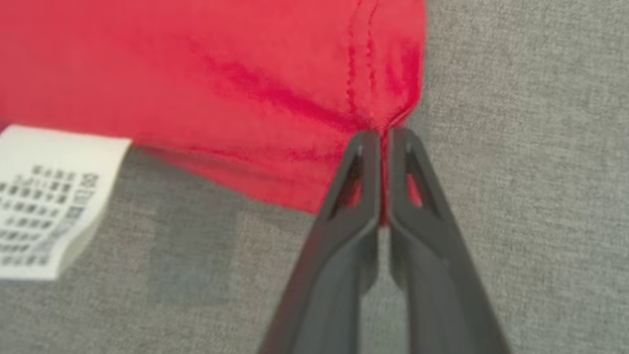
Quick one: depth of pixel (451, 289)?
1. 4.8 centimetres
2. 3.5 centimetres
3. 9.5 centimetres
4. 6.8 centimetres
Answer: 4
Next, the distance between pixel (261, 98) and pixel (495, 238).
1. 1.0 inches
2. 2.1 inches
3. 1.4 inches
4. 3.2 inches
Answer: 4
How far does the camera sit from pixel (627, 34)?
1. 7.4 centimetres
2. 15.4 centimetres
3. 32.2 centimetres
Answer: 2
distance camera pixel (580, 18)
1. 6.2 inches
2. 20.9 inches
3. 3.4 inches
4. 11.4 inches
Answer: 1
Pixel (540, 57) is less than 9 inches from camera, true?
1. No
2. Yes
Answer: 2
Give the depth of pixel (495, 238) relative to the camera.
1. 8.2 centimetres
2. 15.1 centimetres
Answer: 2
